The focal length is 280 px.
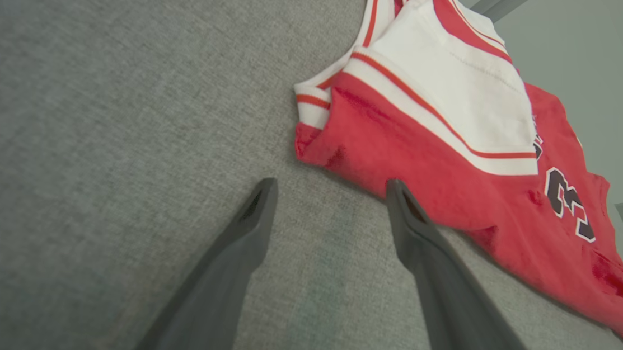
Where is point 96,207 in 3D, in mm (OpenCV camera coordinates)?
(-58, 9, 75)

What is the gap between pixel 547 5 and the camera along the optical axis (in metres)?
0.494

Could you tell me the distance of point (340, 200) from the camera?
113 mm

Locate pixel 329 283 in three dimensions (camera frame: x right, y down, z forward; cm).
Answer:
(0.7, 4.1, 10.2)

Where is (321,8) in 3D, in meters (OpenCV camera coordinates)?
(0.005, -0.085, 0.138)

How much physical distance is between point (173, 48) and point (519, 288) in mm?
222

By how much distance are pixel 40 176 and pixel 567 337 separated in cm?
29.6

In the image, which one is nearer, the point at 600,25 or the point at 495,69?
the point at 495,69

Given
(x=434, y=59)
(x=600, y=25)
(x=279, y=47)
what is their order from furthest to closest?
(x=600, y=25), (x=434, y=59), (x=279, y=47)

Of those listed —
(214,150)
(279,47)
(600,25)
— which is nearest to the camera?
(214,150)

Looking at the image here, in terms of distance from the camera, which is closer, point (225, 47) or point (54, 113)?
point (54, 113)

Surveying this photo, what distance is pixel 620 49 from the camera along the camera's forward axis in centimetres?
50.0

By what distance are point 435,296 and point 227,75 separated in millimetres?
98

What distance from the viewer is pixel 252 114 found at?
10.2 cm

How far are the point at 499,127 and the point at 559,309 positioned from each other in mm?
141

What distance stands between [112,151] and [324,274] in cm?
7.9

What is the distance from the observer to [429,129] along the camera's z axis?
12.9 centimetres

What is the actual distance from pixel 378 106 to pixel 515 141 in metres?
0.106

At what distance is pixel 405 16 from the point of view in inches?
6.35

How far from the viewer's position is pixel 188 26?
9.9cm

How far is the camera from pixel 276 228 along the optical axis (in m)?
0.097

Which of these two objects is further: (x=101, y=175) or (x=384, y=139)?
(x=384, y=139)

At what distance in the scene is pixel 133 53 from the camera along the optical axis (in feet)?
0.286
